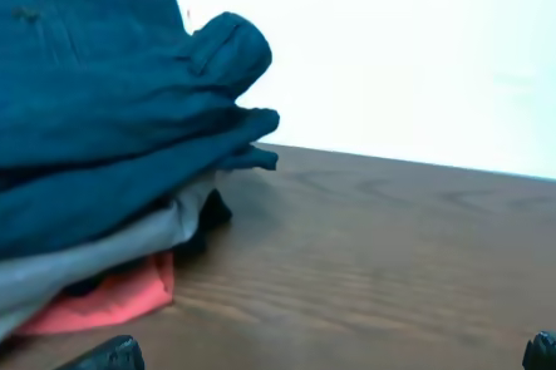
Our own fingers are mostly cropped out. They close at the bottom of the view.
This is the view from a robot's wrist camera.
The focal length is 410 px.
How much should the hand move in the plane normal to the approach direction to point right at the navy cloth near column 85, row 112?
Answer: You'd move 128 mm to the left and 27 mm up.
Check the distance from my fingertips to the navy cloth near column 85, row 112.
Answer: Distance is 190 mm.
